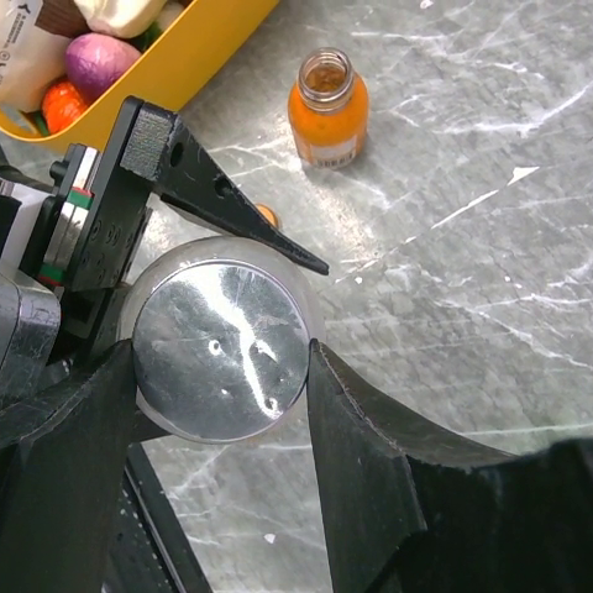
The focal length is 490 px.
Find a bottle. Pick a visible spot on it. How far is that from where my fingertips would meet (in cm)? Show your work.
Where the fingertips would meet: pixel (220, 354), depth ≈ 14.9 cm
Bottle: pixel (329, 98), depth ≈ 33.8 cm
Ahead = object depth − fingertip depth = 33.8 − 14.9 = 18.9 cm
Right of the fingertips ≈ 6.9 cm
Down from the fingertips ≈ -15.5 cm
Distance = √(ahead² + right² + down²) = √(18.9² + 6.9² + (-15.5)²) = 25.4 cm
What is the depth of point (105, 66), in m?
0.379
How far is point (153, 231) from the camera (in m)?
0.478
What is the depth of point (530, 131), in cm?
40.9
